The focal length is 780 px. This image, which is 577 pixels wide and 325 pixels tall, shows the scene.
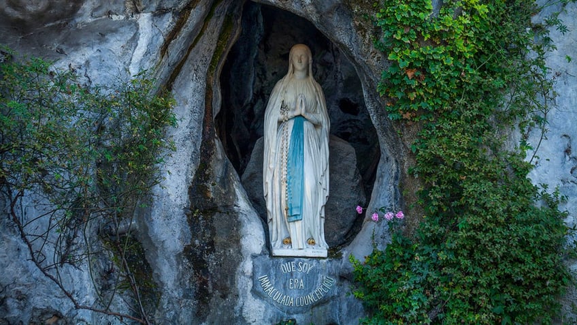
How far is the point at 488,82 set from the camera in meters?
7.27

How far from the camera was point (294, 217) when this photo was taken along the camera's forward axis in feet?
25.7

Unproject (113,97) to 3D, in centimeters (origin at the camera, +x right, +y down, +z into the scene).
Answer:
(-161, -60, 721)

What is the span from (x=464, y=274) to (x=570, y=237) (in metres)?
1.01

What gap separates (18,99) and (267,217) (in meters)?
2.87

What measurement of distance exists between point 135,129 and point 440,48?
2914mm

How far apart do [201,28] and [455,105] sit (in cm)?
275

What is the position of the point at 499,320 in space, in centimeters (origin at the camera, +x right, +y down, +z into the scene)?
(185, 138, 682)

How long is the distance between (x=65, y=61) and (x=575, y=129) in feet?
16.1

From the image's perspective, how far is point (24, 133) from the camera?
6.73m

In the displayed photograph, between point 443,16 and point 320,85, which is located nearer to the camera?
point 443,16

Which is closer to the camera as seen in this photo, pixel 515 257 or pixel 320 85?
pixel 515 257

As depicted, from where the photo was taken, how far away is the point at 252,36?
9.22m

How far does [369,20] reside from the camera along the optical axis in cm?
747

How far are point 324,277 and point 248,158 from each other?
1916 mm

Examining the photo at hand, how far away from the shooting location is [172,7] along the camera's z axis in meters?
7.75

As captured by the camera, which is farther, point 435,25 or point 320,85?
point 320,85

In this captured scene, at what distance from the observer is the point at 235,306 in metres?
7.68

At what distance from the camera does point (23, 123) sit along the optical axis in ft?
22.1

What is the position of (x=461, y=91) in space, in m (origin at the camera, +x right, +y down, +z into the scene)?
(1.63, -0.67, 7.33)

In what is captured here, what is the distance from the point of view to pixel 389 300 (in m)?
7.20
